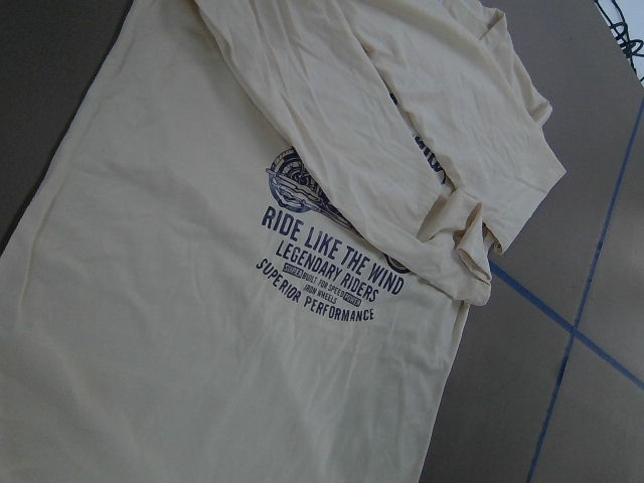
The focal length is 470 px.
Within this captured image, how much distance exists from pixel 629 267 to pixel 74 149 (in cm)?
76.8

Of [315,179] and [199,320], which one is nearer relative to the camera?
[199,320]

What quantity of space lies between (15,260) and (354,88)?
0.924 feet

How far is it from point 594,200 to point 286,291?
50.1 centimetres

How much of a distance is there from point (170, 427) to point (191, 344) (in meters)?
0.06

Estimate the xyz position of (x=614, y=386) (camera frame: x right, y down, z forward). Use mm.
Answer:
(447, 219, 714)

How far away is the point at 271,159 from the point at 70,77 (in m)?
0.14

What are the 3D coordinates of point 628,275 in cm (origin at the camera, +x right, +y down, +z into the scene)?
(47.2, 4.8, 72.1)

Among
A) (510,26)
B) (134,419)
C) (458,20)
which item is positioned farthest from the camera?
(510,26)

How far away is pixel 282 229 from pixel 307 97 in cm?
10.8

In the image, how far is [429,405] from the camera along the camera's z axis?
474 mm

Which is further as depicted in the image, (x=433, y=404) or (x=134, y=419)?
(x=433, y=404)

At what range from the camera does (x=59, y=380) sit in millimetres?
283

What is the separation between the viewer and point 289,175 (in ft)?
1.20

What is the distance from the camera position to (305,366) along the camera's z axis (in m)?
0.39

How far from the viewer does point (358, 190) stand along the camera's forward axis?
400 millimetres

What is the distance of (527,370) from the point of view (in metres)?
0.58

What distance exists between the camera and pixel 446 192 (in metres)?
0.47

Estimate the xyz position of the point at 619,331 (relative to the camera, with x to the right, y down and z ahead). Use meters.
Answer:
(0.453, 0.133, 0.713)

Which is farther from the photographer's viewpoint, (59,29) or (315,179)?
(315,179)

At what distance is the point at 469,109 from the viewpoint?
1.585ft

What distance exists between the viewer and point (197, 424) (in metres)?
0.33

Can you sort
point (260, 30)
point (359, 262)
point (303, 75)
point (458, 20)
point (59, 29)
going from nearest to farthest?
point (59, 29), point (260, 30), point (303, 75), point (359, 262), point (458, 20)
